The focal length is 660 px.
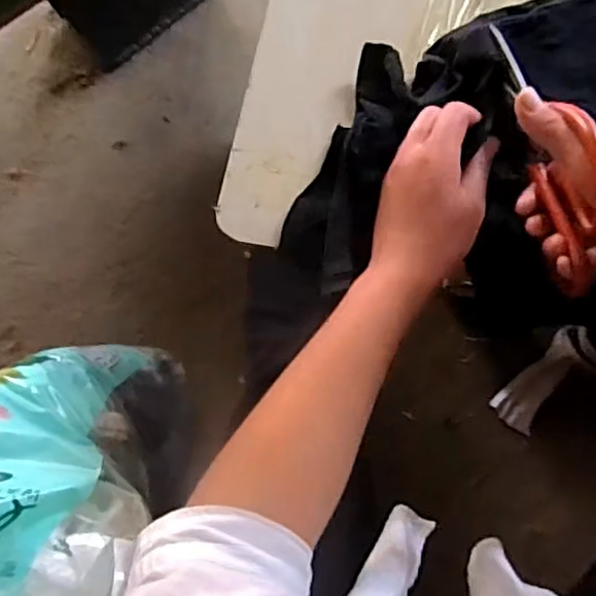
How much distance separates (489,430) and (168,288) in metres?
0.51

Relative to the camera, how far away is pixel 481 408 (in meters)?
0.90

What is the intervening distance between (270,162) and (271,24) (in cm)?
11.9

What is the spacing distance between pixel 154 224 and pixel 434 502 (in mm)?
583

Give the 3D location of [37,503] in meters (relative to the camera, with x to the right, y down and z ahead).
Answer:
(-0.249, 0.197, 0.622)

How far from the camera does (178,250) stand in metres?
1.02

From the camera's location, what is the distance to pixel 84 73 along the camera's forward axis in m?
1.11

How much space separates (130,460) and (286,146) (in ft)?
1.59

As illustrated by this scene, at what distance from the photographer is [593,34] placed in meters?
0.51

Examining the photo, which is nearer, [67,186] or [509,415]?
[509,415]

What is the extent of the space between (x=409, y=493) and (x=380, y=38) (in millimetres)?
604

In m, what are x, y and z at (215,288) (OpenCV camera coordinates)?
(-0.125, -0.013, 0.998)

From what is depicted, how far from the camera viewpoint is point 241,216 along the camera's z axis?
1.774 feet

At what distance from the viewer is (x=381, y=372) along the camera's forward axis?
16.69 inches

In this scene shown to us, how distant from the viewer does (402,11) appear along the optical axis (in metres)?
0.54

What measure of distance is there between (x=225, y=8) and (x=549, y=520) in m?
0.89

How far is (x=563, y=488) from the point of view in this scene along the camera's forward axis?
0.84m

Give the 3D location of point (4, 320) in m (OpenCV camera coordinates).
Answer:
(-0.467, 0.037, 1.044)

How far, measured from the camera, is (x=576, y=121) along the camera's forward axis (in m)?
0.37
